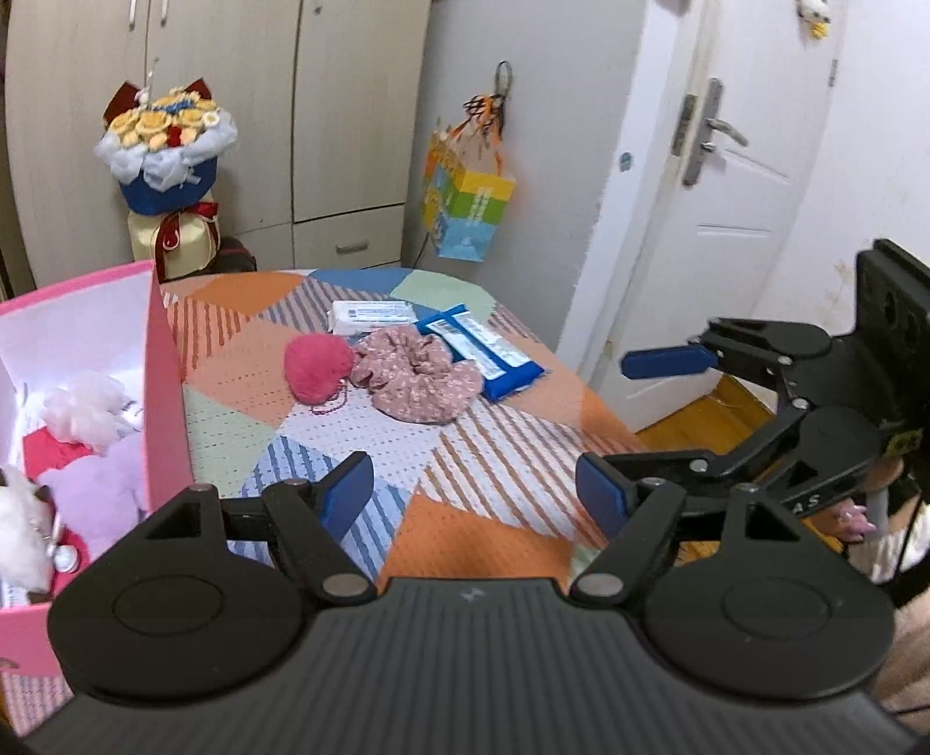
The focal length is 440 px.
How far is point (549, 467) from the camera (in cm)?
34.4
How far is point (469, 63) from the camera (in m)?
0.852
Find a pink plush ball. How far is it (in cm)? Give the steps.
Position in the image: (318, 360)
Endpoints: (318, 333), (318, 404)
Size in pixels = 404 - 333 = 71 px
Real size ≈ 5.9 cm
Distance = focal length * real size / size in pixels = 440 * 5.9 / 71 = 36.6 cm
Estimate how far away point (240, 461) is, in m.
0.291
